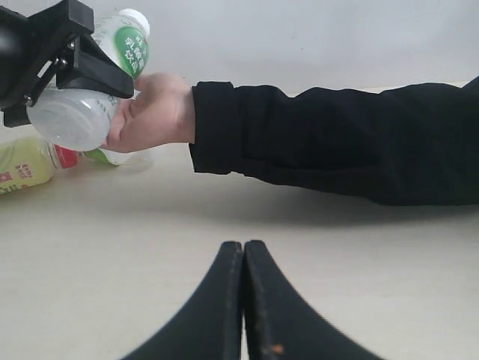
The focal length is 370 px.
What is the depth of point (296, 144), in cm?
32.7
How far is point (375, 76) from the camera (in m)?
0.639
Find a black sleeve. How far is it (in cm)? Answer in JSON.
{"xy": [398, 146], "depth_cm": 32.3}
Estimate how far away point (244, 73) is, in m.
0.636
